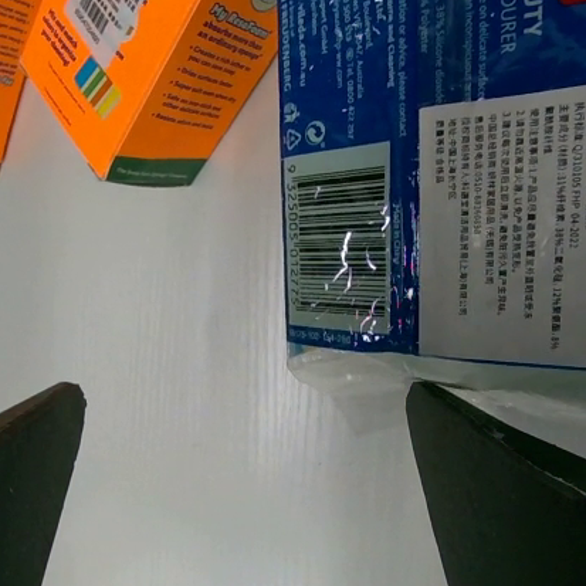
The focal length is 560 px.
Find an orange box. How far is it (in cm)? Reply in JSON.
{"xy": [145, 61], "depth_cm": 17.8}
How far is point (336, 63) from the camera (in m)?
0.119
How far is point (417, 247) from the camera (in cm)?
11.3
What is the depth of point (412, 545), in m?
0.189
